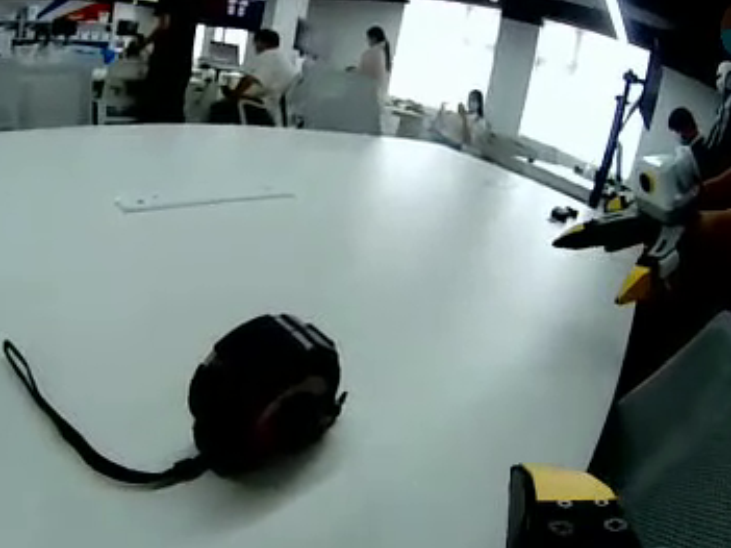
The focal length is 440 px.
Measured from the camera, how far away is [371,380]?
33.3 centimetres

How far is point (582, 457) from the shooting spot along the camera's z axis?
1.003ft

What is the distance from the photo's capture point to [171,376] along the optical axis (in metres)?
0.274

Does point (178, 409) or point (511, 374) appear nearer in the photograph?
point (178, 409)

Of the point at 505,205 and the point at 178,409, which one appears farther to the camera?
the point at 505,205

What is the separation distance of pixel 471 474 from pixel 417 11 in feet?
22.489

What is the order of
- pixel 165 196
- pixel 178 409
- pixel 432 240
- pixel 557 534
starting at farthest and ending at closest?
pixel 432 240 → pixel 165 196 → pixel 178 409 → pixel 557 534

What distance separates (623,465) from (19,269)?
0.571 metres

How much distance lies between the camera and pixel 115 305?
32.2cm

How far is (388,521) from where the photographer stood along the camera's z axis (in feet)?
0.733

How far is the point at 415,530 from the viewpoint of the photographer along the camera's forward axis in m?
0.222

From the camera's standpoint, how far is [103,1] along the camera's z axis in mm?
4461

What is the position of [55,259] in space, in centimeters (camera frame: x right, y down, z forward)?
(-29.6, -1.2, 34.8)

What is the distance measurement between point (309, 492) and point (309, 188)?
56.6 cm

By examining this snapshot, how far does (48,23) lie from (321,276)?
20.746 feet

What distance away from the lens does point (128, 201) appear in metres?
0.513

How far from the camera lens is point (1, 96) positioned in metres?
0.869

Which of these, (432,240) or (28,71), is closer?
(432,240)

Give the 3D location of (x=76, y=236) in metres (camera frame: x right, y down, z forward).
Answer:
(-0.306, -0.039, 0.396)

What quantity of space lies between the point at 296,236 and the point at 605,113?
211.04 inches

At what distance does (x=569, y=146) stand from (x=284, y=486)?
5.588m

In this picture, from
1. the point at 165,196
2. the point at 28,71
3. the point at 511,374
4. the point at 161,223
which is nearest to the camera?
the point at 511,374

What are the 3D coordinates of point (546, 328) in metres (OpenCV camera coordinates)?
(0.216, 0.063, 0.487)
